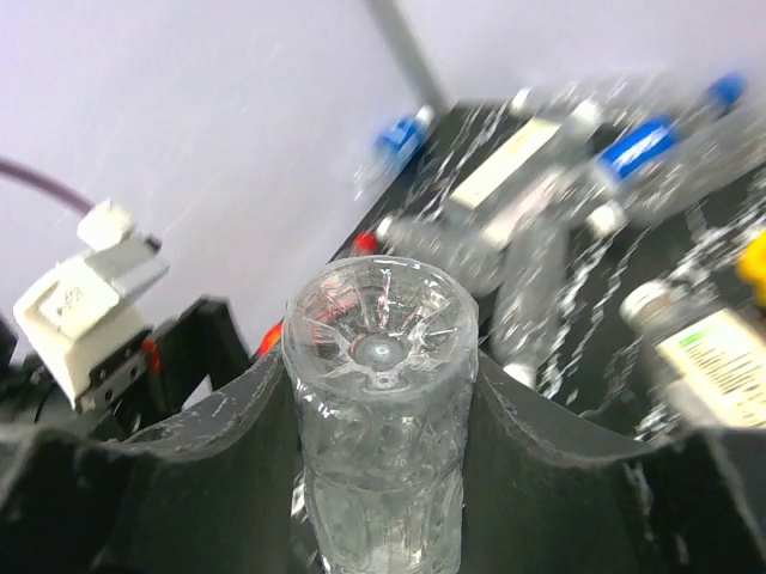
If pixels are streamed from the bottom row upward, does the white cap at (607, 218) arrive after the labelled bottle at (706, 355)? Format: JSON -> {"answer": "yes"}
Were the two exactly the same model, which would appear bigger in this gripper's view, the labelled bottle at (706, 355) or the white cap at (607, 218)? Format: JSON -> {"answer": "the labelled bottle"}
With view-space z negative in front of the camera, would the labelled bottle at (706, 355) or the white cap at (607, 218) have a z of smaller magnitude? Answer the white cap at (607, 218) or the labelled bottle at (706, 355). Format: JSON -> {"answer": "the labelled bottle"}
